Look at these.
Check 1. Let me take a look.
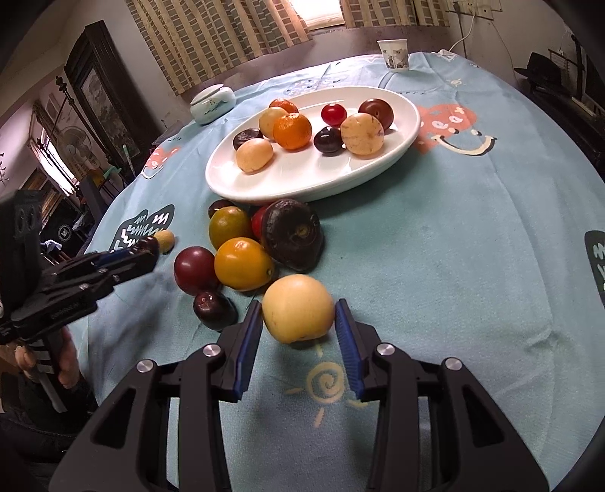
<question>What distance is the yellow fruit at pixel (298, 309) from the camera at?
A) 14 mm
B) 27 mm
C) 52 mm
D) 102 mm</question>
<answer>D</answer>
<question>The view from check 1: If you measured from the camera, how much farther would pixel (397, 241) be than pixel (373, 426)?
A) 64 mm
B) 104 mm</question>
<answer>A</answer>
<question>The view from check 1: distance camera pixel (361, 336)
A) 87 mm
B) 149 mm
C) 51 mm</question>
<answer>A</answer>
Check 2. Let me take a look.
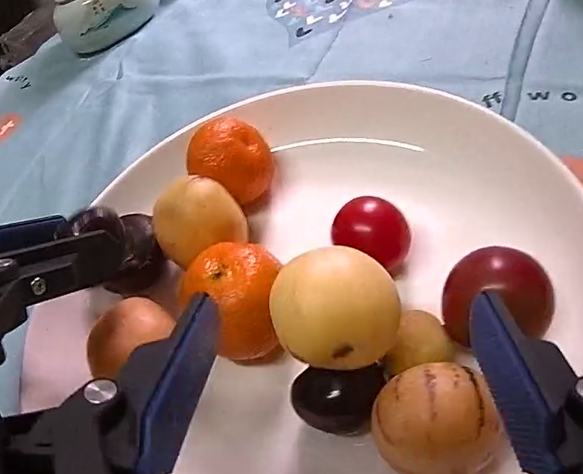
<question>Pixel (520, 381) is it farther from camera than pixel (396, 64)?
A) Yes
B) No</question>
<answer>B</answer>
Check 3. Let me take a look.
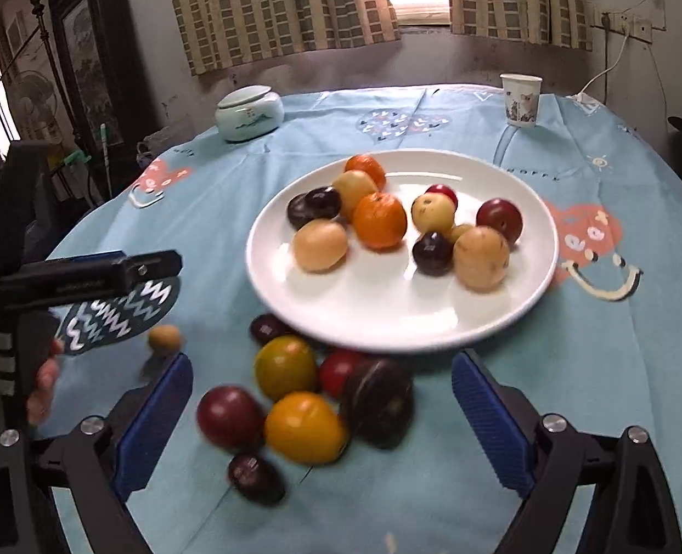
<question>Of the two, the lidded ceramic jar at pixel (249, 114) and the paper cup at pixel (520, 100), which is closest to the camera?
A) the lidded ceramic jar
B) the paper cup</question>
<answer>B</answer>
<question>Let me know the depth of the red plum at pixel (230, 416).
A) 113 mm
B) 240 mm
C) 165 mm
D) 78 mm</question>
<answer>C</answer>
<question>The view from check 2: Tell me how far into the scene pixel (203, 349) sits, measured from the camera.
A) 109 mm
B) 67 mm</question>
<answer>A</answer>
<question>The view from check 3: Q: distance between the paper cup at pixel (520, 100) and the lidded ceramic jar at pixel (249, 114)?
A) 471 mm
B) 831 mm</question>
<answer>A</answer>
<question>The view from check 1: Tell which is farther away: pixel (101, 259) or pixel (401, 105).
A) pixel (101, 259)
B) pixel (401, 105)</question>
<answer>B</answer>
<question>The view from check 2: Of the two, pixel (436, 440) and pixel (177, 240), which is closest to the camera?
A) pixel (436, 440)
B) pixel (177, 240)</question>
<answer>A</answer>
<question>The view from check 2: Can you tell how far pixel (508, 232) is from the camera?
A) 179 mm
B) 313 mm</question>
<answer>A</answer>
